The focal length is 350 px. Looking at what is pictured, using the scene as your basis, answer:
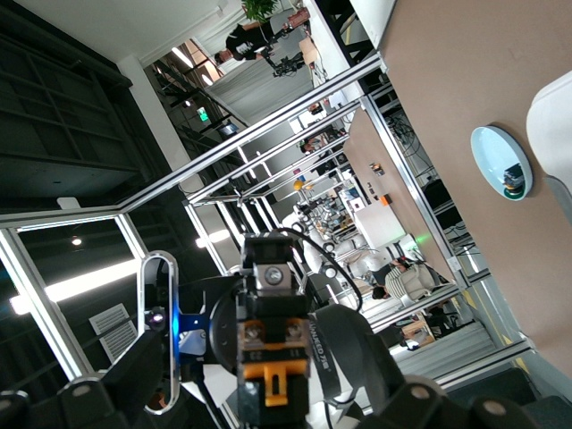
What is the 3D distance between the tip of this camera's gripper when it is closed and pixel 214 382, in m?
0.159

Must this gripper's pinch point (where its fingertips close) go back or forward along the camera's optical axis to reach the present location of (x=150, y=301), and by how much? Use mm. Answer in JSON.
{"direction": "forward", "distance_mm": 99}

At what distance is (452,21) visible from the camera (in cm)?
69.0

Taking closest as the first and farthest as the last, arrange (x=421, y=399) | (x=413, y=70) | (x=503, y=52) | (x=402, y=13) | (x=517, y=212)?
(x=421, y=399) → (x=503, y=52) → (x=517, y=212) → (x=402, y=13) → (x=413, y=70)

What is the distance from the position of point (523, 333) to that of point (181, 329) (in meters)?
1.391

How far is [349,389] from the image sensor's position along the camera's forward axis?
368mm

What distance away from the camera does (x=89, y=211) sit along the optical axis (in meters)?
1.272

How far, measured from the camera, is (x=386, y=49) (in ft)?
3.674

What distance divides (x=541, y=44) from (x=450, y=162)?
23.44 inches

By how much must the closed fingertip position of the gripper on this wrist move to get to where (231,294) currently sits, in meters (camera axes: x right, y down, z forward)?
(-0.033, 0.000, 0.100)

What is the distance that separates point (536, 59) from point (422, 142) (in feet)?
2.367

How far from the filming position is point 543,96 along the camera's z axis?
1.081ft

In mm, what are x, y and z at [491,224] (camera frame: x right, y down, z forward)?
(608, 26, 1030)

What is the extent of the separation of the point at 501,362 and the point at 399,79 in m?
1.095

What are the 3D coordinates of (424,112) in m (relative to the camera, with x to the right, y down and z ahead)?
(0.427, -0.327, 1.083)

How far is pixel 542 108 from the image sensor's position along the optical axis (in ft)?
1.090

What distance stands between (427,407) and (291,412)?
0.180 ft

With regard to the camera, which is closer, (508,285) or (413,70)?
(413,70)

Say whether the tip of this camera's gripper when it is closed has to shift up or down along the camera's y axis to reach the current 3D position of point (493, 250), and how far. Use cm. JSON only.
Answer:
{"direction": "down", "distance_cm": 5.3}

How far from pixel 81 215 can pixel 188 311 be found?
1138 millimetres

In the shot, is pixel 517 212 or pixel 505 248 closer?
pixel 517 212

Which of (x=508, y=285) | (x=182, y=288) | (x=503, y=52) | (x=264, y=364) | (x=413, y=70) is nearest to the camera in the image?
(x=264, y=364)

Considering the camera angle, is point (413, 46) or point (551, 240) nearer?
point (551, 240)

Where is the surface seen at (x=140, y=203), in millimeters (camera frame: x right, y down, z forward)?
(-596, -51, 1393)

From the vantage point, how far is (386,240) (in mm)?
2735

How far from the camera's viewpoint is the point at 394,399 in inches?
4.07

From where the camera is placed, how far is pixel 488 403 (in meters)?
0.099
